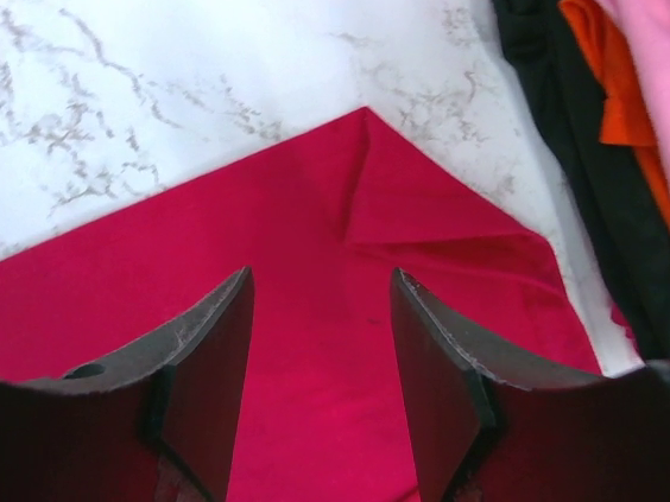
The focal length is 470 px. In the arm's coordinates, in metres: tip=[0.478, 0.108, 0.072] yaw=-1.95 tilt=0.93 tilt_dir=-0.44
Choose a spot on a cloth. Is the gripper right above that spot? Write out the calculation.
Cloth: pixel (342, 204)
Going straight down, the gripper lands at: (310, 274)
Offset right in the image ≈ 0.014 m
Offset up in the image ≈ 0.030 m
Image right, in the arm's axes = (cos(yaw), sin(yaw)) = (cos(-1.95), sin(-1.95)) = (-0.370, -0.929)
Image up, in the arm's axes = (-sin(yaw), cos(yaw)) = (0.929, -0.370)
Move = offset right × image right + offset up × image up = 0.014 × (-0.370, -0.929) + 0.030 × (0.929, -0.370) = (0.023, -0.024) m
Target = tip + move = (0.478, 0.108) + (0.023, -0.024) = (0.501, 0.084) m
Distance to move = √(0.023² + (-0.024)²) = 0.033 m
Lined up (within 0.02 m)? 0.033 ≥ 0.02, so no
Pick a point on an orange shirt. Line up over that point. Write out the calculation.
Orange shirt: pixel (627, 127)
Going straight down, the gripper lands at: (310, 274)
Offset right in the image ≈ 0.121 m
Offset up in the image ≈ 0.057 m
Image right, in the arm's axes = (cos(yaw), sin(yaw)) = (cos(-1.95), sin(-1.95)) = (-0.370, -0.929)
Image up, in the arm's axes = (-sin(yaw), cos(yaw)) = (0.929, -0.370)
Move = offset right × image right + offset up × image up = 0.121 × (-0.370, -0.929) + 0.057 × (0.929, -0.370) = (0.008, -0.133) m
Target = tip + move = (0.478, 0.108) + (0.008, -0.133) = (0.486, -0.025) m
Distance to move = √(0.008² + (-0.133)²) = 0.133 m
Already lined up (within 0.02 m)? 0.133 ≥ 0.02, so no
